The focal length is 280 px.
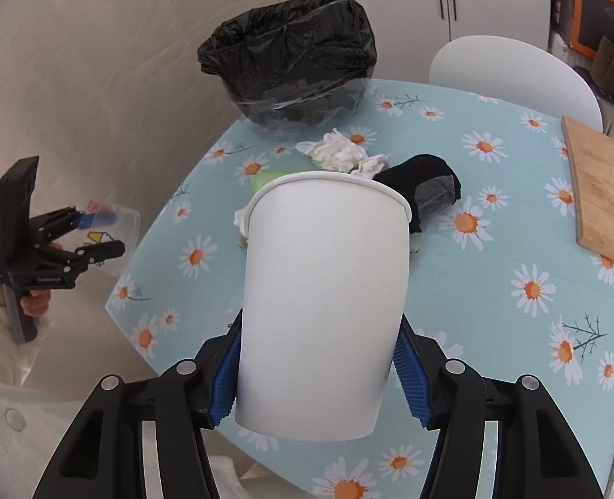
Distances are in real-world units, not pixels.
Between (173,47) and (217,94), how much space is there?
0.659 feet

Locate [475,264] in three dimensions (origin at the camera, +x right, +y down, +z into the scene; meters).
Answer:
(0.167, 0.016, 0.237)

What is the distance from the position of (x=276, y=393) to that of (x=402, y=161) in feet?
1.055

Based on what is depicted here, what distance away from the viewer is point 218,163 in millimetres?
442

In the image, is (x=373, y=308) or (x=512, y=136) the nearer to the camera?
(x=373, y=308)

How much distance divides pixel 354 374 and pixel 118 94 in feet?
2.168

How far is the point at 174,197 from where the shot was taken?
1.434 feet

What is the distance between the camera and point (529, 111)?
11.94 inches

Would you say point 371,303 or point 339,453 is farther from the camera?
point 339,453

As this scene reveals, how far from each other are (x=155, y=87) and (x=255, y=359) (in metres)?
0.673

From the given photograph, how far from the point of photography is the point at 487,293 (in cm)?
22.0

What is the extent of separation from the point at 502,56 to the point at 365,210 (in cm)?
57.9

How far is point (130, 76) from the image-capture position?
42.5 cm

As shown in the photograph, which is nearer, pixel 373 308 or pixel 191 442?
pixel 191 442

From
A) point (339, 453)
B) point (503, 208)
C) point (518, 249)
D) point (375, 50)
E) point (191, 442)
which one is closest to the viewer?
point (191, 442)

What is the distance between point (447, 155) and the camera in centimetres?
31.0

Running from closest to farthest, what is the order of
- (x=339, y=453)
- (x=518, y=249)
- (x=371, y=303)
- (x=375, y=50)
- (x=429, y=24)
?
(x=371, y=303), (x=339, y=453), (x=518, y=249), (x=375, y=50), (x=429, y=24)

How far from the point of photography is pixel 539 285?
0.662 feet

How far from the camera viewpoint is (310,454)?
199 millimetres

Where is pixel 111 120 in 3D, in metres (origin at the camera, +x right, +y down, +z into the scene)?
(-0.424, -0.272, 0.433)

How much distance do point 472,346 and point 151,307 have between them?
1.279 feet

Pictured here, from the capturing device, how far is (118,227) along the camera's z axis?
275 millimetres

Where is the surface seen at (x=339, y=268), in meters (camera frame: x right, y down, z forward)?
(0.010, 0.006, 0.083)
